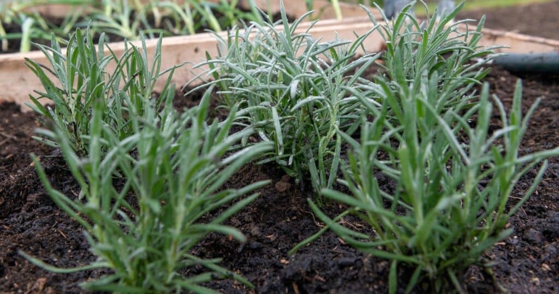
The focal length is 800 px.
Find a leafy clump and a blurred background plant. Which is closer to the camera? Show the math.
Leafy clump: pixel (154, 197), depth ≈ 65.9 cm
Blurred background plant: pixel (94, 86), depth ≈ 83.0 cm
Comparison: 65.9 < 83.0
Answer: leafy clump
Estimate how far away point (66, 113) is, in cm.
85.2
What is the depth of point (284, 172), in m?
0.872
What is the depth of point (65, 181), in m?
0.882
